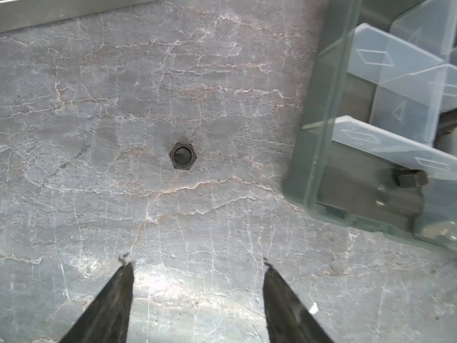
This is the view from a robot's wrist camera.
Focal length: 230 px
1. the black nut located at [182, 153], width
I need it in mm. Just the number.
20
